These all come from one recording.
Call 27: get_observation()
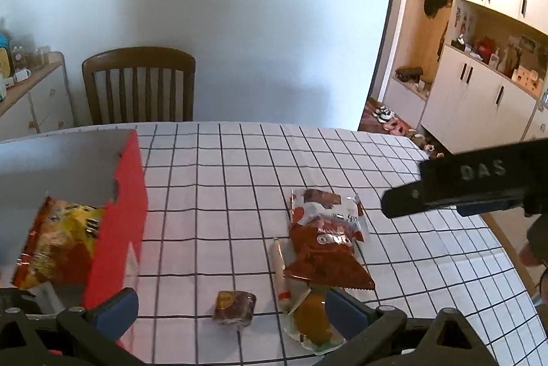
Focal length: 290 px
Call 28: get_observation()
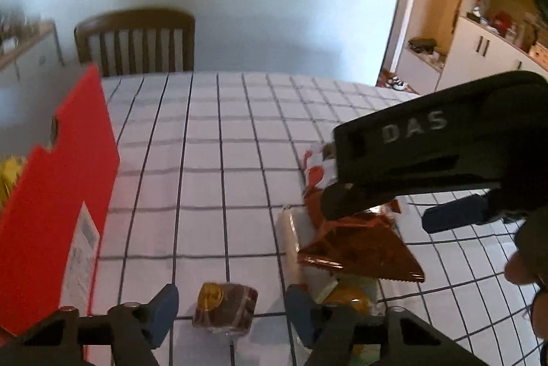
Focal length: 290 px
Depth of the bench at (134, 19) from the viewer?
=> 750mm.
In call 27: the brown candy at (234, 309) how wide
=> 34mm.
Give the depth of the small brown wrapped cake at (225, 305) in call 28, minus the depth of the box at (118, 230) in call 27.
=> -61mm.
